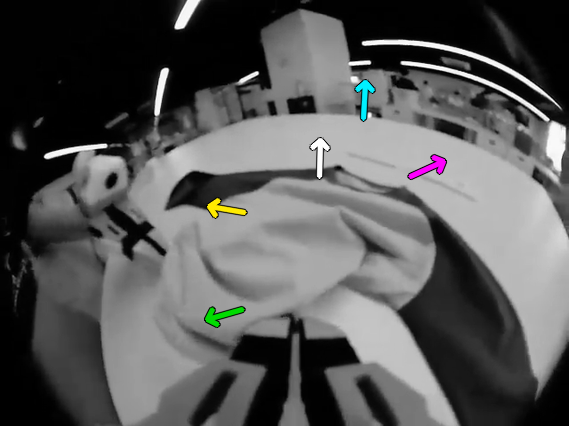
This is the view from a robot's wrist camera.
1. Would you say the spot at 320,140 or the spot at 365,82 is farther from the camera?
spot at 365,82
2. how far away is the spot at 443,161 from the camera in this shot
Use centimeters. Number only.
32.2
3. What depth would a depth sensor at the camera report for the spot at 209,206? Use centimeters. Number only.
29.9
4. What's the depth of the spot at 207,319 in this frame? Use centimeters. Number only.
11.0
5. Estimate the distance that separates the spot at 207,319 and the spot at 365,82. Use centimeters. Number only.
257.3
